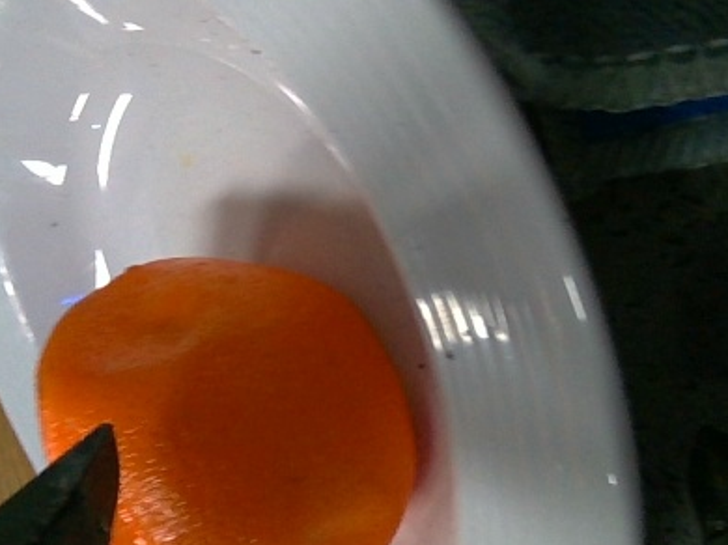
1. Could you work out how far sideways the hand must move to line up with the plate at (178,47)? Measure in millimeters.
38 millimeters left
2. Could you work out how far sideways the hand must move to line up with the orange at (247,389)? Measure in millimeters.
20 millimeters left
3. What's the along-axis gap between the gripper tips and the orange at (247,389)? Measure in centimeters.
1.6 centimeters
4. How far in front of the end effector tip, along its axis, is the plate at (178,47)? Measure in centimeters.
7.9 centimeters
